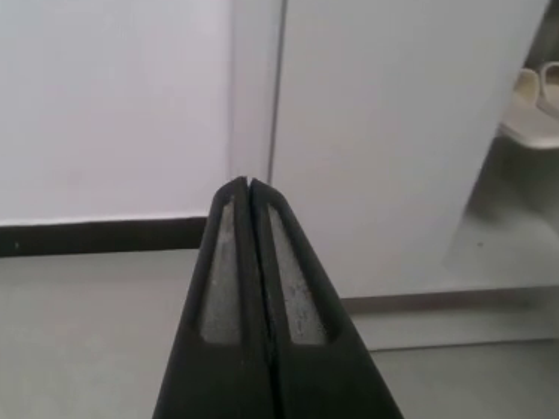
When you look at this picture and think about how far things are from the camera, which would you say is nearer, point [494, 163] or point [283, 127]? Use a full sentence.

Weighing point [494, 163] against point [283, 127] for camera distance, the nearer is point [283, 127].

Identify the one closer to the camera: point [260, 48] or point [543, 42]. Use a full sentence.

Comparing point [260, 48] and point [543, 42], the smaller distance from the camera belongs to point [260, 48].

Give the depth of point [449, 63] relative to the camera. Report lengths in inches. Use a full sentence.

The range from the camera to point [449, 63] is 17.3 inches.

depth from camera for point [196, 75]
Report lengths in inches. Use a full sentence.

In this image, the depth of point [196, 75] is roughly 24.9 inches.

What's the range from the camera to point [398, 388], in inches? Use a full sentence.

The depth of point [398, 388] is 26.4 inches.

